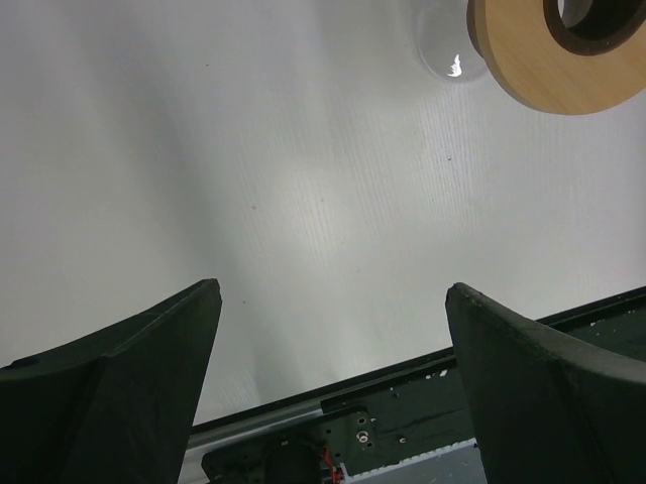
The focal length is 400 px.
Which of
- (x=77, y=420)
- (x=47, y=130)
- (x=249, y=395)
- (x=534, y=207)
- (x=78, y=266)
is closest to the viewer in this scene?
(x=77, y=420)

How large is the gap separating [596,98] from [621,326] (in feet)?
1.206

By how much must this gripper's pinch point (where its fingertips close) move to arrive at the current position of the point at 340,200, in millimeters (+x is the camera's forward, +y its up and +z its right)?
(215, 58, 11)

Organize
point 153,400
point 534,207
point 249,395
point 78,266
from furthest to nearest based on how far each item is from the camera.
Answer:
1. point 249,395
2. point 534,207
3. point 78,266
4. point 153,400

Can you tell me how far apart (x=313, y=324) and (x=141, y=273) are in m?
0.173

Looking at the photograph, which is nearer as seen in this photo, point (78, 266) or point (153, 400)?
point (153, 400)

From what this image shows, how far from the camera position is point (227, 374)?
0.417m

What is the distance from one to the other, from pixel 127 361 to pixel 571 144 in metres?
0.418

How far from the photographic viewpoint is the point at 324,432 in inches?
17.90

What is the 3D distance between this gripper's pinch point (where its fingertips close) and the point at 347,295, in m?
0.255

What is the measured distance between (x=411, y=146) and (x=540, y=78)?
0.155 metres

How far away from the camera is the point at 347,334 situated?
0.419 m

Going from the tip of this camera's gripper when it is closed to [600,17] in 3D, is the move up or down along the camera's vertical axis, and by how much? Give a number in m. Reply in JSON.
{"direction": "up", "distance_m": 0.141}

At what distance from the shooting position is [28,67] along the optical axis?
0.293m

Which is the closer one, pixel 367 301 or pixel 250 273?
pixel 250 273

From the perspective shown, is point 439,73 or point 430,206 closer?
point 439,73

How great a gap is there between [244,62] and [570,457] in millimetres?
322

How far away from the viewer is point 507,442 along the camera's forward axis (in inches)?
3.82

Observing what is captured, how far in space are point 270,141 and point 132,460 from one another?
0.929 feet

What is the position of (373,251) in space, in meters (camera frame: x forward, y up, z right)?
(0.387, -0.009, 0.045)

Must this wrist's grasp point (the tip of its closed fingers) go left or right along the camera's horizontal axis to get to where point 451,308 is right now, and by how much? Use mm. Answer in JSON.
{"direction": "right", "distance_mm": 44}

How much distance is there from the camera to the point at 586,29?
0.213 metres

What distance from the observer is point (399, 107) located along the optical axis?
13.40 inches

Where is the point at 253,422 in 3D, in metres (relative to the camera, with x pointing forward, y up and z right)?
(0.442, -0.204, -0.084)

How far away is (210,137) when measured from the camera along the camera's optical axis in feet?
1.079

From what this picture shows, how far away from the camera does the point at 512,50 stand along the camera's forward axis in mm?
197

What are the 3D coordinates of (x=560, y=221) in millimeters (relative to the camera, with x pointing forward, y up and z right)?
(403, 22, 240)
